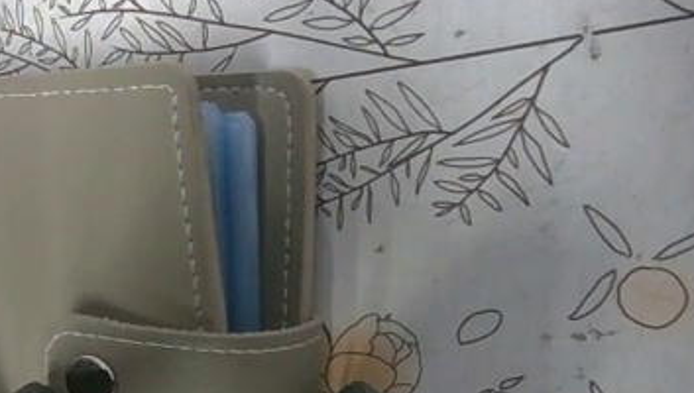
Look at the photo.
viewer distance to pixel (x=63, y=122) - 0.14 meters
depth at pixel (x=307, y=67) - 0.15 meters
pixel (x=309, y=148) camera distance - 0.15 meters
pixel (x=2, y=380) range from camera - 0.16 meters
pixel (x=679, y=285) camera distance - 0.13 meters
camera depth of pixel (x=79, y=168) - 0.14 meters
